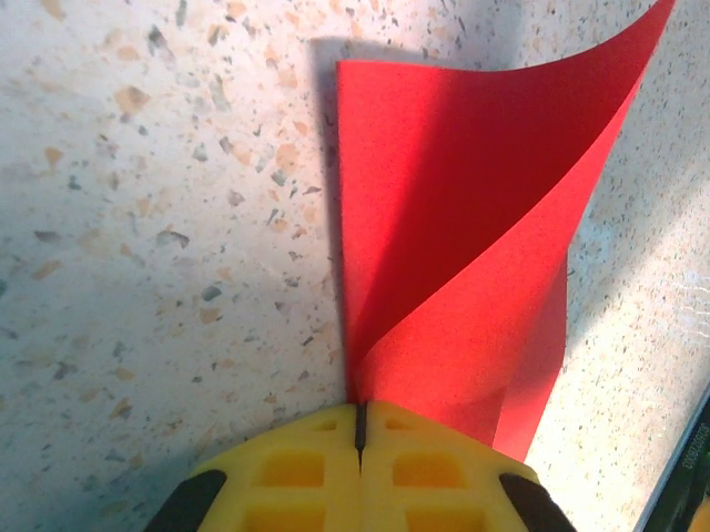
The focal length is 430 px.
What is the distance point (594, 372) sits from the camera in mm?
182

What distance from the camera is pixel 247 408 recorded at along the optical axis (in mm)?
77

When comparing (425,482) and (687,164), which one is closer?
(425,482)

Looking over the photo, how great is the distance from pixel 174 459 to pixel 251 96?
60 millimetres

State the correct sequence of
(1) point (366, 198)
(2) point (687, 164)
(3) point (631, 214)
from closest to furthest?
1. (1) point (366, 198)
2. (3) point (631, 214)
3. (2) point (687, 164)

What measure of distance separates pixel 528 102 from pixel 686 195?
18.7cm

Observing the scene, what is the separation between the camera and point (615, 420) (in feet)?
0.694

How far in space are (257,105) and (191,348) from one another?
0.131 ft

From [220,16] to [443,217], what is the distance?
0.183 feet

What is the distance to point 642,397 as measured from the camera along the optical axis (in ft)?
0.773

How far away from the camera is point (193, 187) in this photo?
64mm

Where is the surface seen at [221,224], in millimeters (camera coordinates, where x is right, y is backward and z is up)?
(-21, -68, 6)

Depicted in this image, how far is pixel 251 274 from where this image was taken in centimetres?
7.3

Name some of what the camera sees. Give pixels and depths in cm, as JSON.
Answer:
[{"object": "paper", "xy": [444, 222], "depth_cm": 9.3}]

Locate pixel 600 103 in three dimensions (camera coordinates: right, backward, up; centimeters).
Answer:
(5.1, -8.8, 3.3)

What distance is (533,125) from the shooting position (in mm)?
93

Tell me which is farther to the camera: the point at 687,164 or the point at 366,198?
the point at 687,164

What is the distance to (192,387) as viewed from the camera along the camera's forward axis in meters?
0.070
